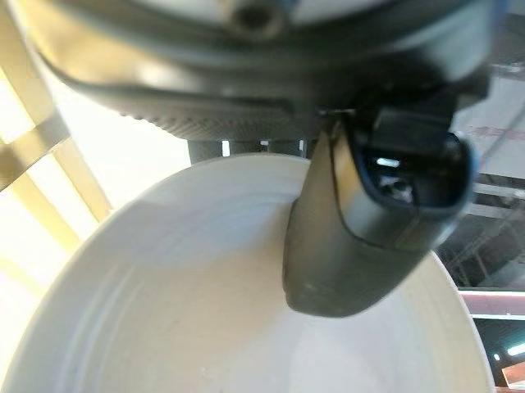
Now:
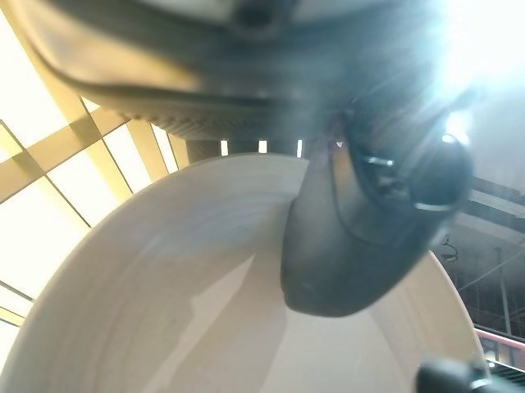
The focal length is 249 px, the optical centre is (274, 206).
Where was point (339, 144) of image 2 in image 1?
moved
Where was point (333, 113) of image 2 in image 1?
moved
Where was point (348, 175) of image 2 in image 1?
moved
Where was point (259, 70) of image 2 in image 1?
moved
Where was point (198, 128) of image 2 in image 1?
on the gripper
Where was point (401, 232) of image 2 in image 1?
on the gripper
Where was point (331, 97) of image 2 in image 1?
moved
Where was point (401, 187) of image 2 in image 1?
on the gripper
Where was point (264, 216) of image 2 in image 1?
moved
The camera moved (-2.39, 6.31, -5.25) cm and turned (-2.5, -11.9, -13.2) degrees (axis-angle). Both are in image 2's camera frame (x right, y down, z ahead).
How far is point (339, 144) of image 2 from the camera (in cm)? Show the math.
Same point in image 1: it moved, so can't triangulate
Depth: about 6.6 cm
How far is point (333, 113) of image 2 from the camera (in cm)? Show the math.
Same point in image 1: it moved, so can't triangulate
Depth: about 6.9 cm
